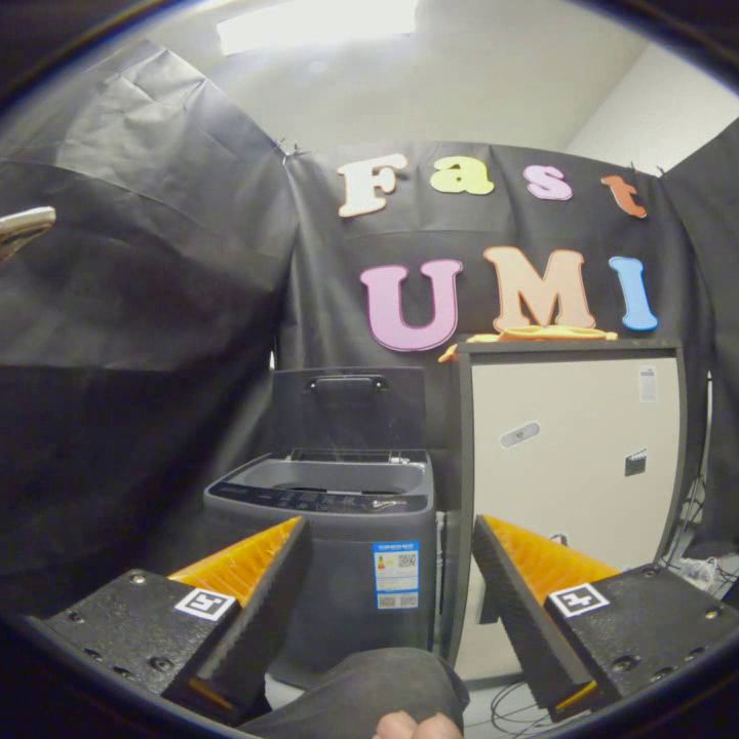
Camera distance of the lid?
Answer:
28.0 inches.
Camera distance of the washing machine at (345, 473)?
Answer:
26.5 inches.
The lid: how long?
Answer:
Roughly 13.2 inches.
